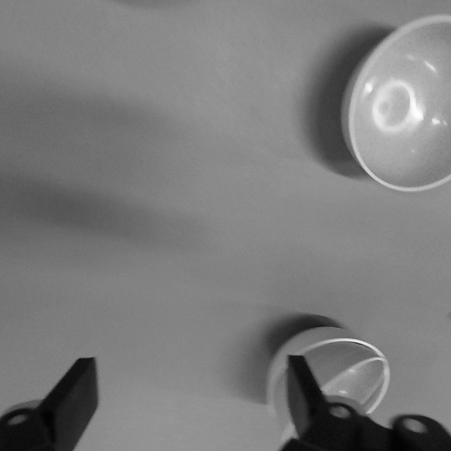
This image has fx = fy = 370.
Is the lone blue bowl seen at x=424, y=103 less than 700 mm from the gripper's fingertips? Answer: Yep.
